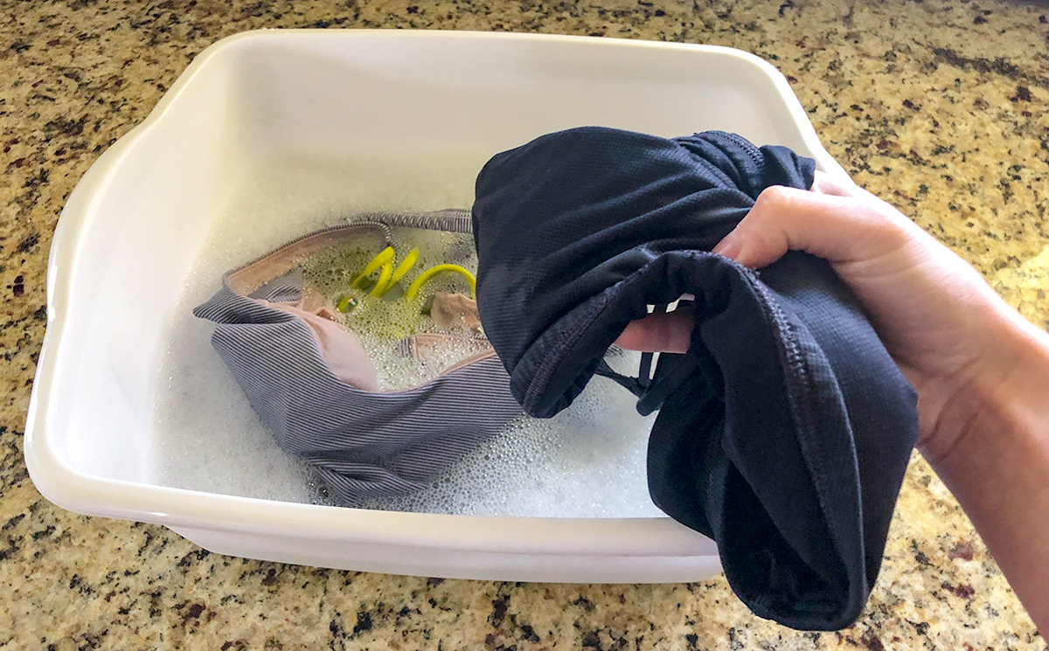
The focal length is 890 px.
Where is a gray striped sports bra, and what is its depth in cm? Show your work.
Pixel: (344, 379)
Edge pixels: (225, 282), (470, 449)
Apparent size = √((470 − 225)² + (449 − 282)²) = 297 px
Actual size ≈ 12.6 cm
Distance = focal length × actual size ÷ apparent size = 890 × 12.6 ÷ 297 = 37.8 cm
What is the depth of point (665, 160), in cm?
30.0
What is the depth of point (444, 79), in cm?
44.2
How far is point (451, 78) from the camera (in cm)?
44.2
